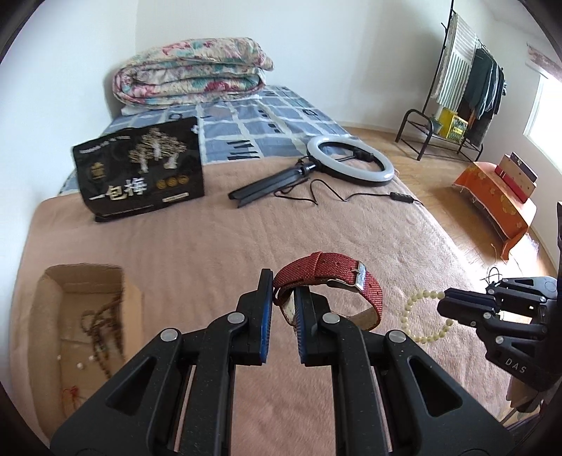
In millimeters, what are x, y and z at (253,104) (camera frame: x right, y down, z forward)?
(-127, -524, 864)

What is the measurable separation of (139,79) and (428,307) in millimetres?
1177

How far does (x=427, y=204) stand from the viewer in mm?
1066

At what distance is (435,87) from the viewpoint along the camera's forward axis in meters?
1.184

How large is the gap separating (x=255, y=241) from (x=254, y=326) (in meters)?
0.258

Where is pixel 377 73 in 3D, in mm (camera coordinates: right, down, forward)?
(805, -1254, 1378)

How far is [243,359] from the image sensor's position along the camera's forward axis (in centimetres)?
6.6

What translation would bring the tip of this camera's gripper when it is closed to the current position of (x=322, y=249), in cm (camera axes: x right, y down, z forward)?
(6.5, 0.8, 20.7)

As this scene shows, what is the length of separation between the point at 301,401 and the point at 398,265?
0.265 meters

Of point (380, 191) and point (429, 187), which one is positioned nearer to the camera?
point (380, 191)

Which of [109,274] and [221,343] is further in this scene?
[109,274]

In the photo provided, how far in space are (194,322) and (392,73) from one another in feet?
7.020

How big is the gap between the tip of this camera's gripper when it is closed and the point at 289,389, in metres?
0.162

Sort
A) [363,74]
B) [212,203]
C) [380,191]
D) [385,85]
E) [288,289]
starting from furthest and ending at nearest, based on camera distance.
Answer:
[385,85] > [363,74] > [380,191] > [212,203] > [288,289]

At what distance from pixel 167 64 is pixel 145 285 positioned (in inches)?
35.15

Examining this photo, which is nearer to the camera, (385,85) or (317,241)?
(317,241)

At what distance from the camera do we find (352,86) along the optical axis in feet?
4.730

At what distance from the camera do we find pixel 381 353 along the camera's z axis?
6.3 cm

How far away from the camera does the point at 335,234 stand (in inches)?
14.37

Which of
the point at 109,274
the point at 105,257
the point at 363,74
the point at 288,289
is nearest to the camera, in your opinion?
the point at 288,289

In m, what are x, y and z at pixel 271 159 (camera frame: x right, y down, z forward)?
(-0.025, -0.153, 0.513)

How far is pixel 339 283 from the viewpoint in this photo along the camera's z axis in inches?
3.66

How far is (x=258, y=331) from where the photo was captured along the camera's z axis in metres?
0.074

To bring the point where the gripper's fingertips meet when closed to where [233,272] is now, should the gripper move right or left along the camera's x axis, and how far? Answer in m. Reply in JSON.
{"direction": "left", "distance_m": 0.067}

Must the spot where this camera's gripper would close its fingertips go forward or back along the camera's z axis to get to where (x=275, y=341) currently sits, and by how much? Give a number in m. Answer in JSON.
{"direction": "forward", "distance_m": 0.098}

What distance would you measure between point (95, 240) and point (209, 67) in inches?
33.02

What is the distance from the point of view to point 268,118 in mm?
754
